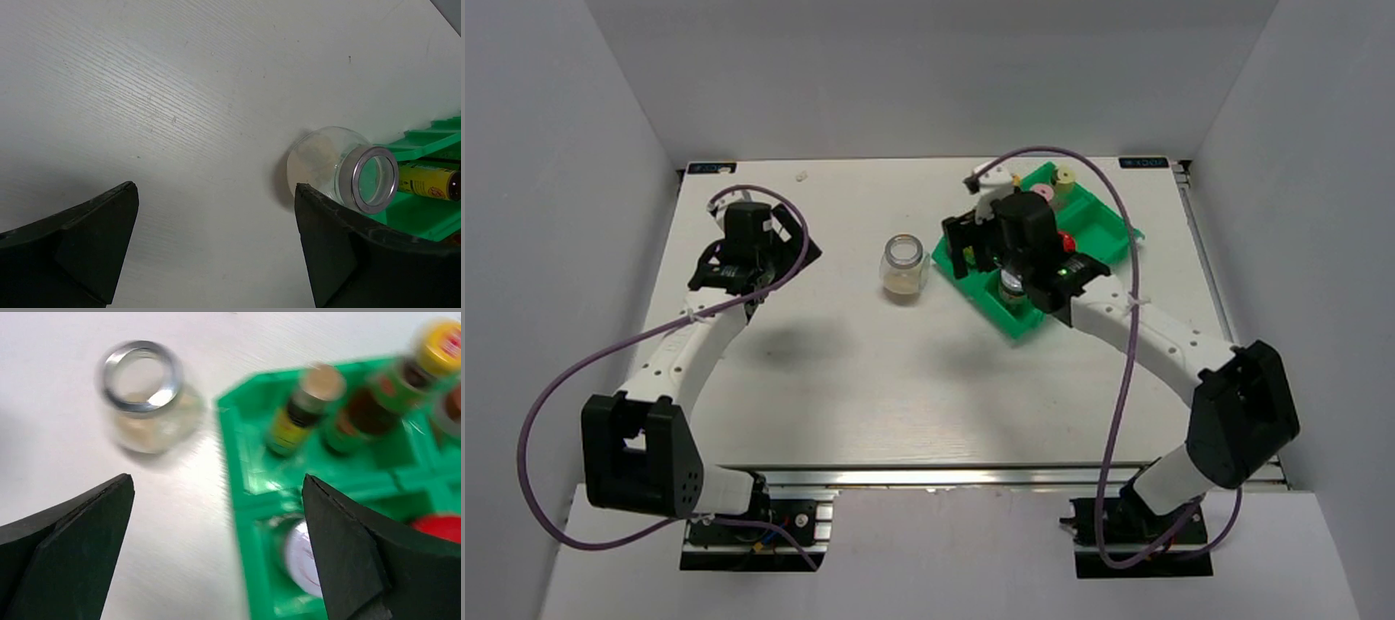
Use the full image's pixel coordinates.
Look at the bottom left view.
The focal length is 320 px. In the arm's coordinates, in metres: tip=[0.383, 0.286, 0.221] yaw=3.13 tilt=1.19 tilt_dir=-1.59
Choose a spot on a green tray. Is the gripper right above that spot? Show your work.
Green tray: pixel (247, 473)
Where the gripper would land: (221, 518)
Gap right in the picture: about 0.025 m
Gap up in the picture: about 0.039 m
Picture right, in the arm's axes = (cos(yaw), sin(yaw)) = (cos(3.13), sin(3.13)) = (-1.000, 0.012)
Picture up, in the arm's axes = (-sin(yaw), cos(yaw)) = (-0.012, -1.000)
Move = gap right * picture right + gap up * picture up = 0.025 * (-1.000, 0.012) + 0.039 * (-0.012, -1.000) = (-0.025, -0.039) m
New position = tip + move = (0.383, 0.286) + (-0.025, -0.039) = (0.358, 0.247) m
Distance to move = sqrt((-0.025)^2 + (-0.039)^2) = 0.046 m
Lined up (within 0.02 m)? 0.046 >= 0.02, so no
